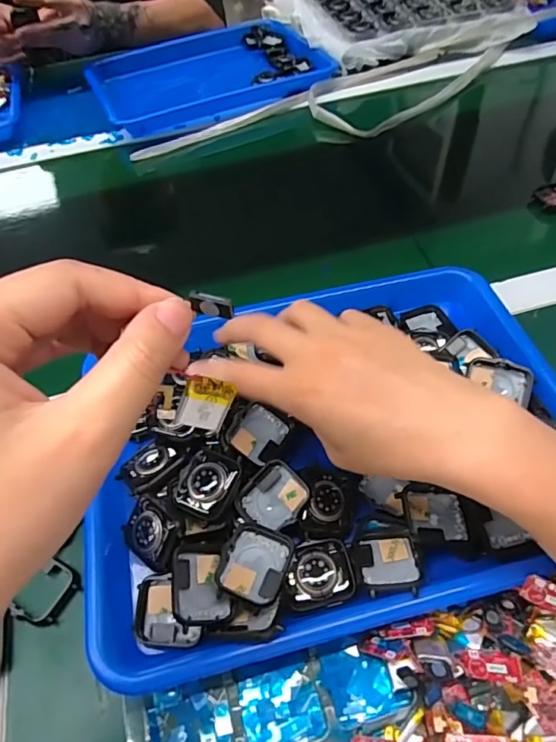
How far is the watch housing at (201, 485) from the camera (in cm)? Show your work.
Edge pixels: (221, 454), (192, 515)
Physical span ≈ 4.2 cm
Apparent span = sqrt((221 - 192)^2 + (515 - 454)^2) = 68 px
Focal length ≈ 510 px
Depth = focal length * physical span / apparent span = 510 * 4.2 / 68 = 31.5 cm
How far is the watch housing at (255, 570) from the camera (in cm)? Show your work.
Edge pixels: (268, 530), (240, 600)
Physical span ≈ 4.2 cm
Apparent span = sqrt((268 - 240)^2 + (600 - 530)^2) = 75 px
Depth = focal length * physical span / apparent span = 510 * 4.2 / 75 = 28.6 cm
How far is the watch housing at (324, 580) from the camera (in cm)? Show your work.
Edge pixels: (321, 540), (321, 608)
Physical span ≈ 3.8 cm
Apparent span = 608 - 540 = 68 px
Depth = focal length * physical span / apparent span = 510 * 3.8 / 68 = 28.5 cm
